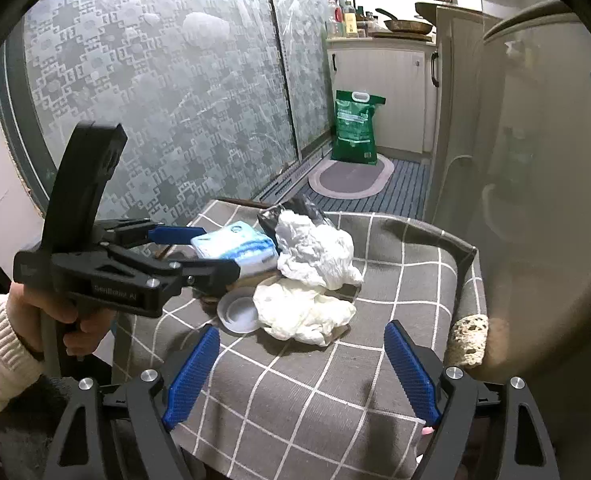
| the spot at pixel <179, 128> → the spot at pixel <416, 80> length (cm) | 113 |
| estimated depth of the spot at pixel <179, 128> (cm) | 56 |
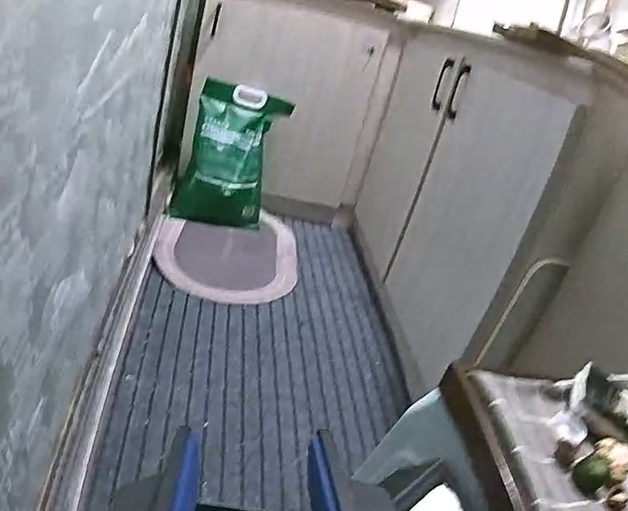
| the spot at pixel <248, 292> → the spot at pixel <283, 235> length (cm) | 36 |
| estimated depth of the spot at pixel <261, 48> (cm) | 135 |
